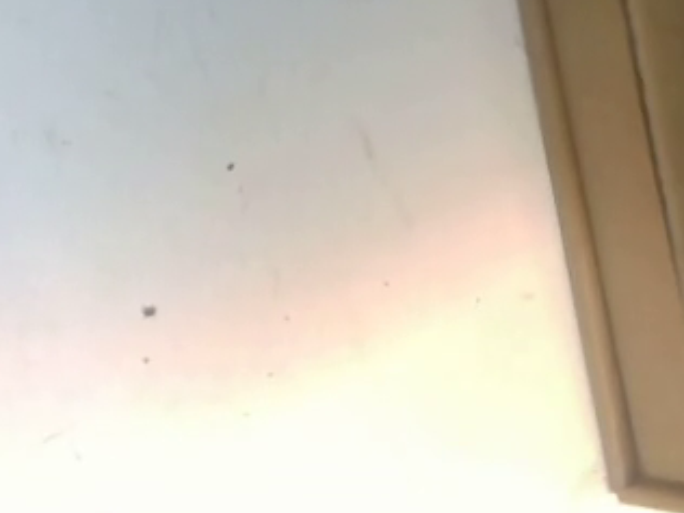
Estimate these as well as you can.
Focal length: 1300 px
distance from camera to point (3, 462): 249 millimetres
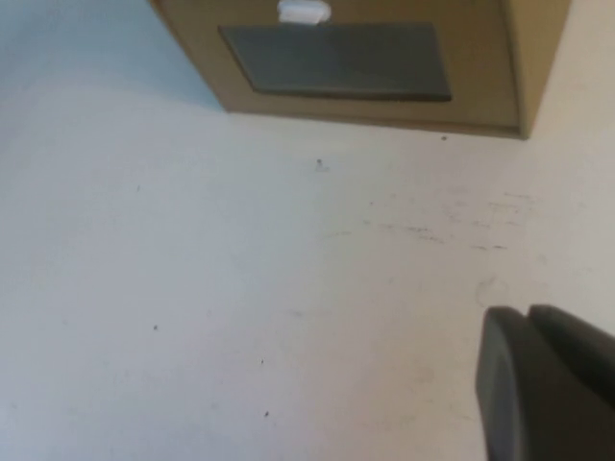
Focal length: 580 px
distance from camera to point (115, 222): 557 millimetres
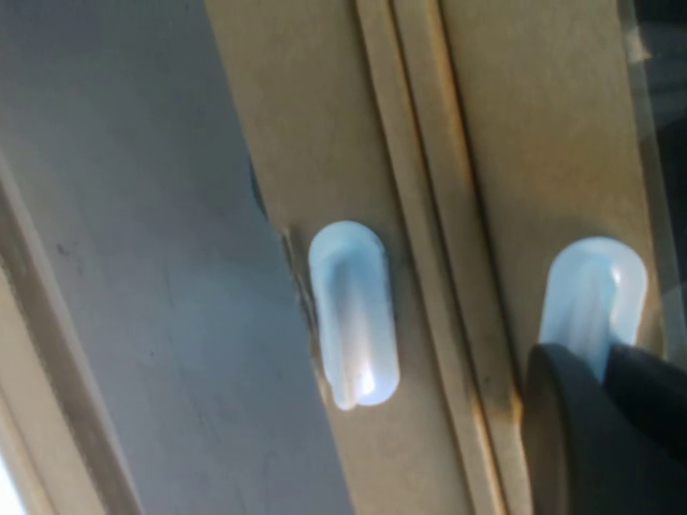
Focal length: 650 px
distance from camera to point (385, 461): 138 millimetres
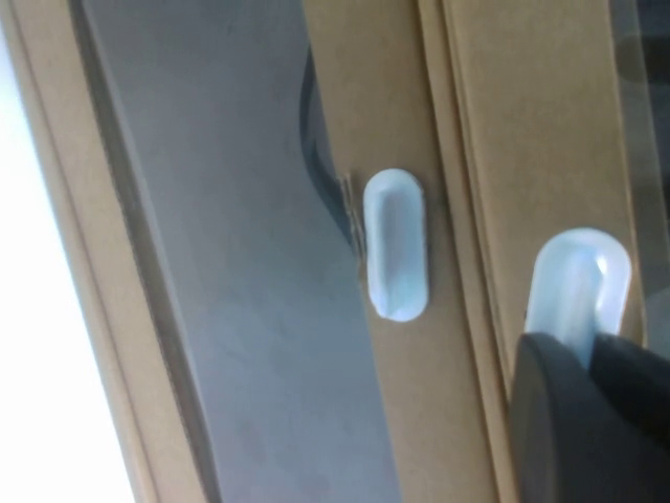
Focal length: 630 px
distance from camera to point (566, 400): 76 millimetres
